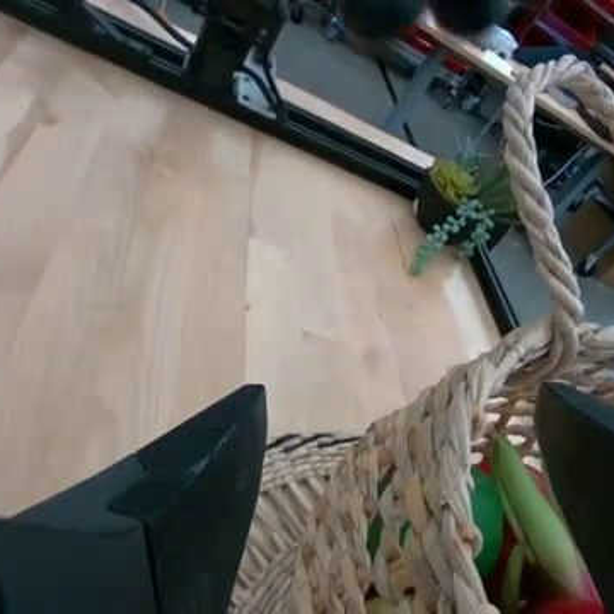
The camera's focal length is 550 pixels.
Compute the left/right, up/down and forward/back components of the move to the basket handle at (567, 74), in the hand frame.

Right by 0.08 metres, up by 0.07 metres, forward by 0.15 metres

